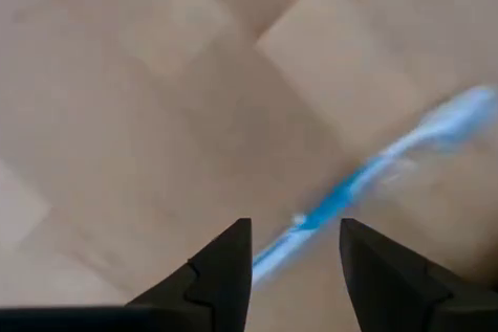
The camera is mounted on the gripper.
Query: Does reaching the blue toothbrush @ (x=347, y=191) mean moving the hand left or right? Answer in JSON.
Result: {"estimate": "right"}
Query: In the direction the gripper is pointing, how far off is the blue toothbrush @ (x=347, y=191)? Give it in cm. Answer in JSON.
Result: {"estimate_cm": 6.3}
